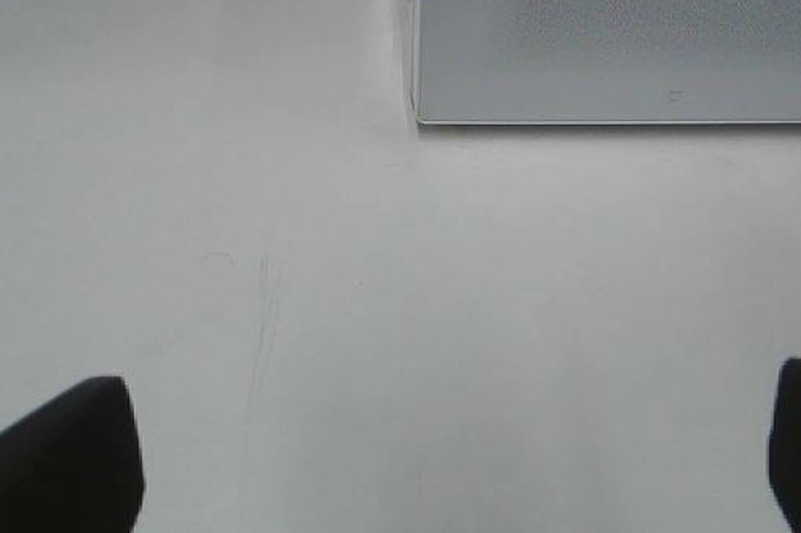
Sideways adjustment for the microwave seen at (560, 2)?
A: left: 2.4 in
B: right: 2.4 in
B

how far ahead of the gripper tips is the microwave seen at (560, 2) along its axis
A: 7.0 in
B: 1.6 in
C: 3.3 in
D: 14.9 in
D

